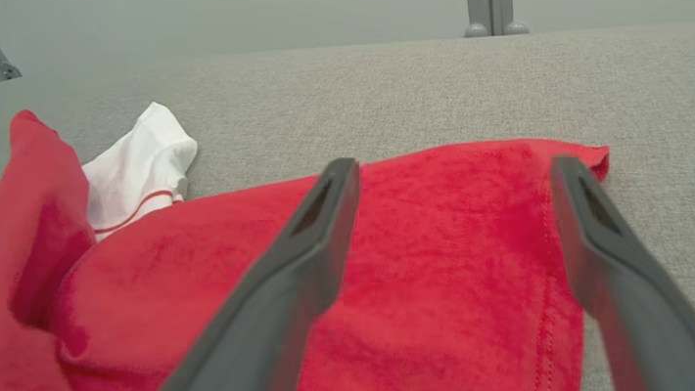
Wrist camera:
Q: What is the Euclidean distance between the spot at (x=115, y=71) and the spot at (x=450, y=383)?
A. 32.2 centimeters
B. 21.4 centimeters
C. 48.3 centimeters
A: C. 48.3 centimeters
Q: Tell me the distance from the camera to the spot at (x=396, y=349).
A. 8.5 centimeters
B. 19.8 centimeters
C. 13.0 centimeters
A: B. 19.8 centimeters
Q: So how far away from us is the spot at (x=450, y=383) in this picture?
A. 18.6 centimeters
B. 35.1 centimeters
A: A. 18.6 centimeters
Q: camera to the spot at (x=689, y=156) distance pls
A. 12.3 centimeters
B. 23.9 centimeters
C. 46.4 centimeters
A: B. 23.9 centimeters
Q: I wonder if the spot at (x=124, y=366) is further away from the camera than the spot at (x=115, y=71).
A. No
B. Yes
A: A. No
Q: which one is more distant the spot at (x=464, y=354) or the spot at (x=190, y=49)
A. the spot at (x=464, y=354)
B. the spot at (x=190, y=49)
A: B. the spot at (x=190, y=49)
